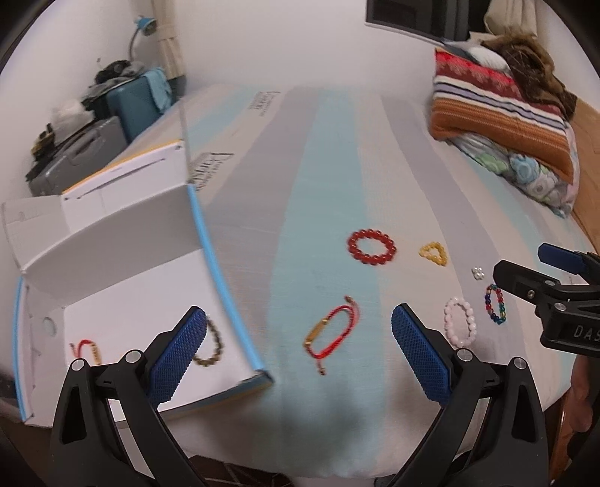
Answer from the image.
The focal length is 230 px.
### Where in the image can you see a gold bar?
[330, 333]

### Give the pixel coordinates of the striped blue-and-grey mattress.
[323, 157]

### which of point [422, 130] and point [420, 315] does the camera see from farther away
point [422, 130]

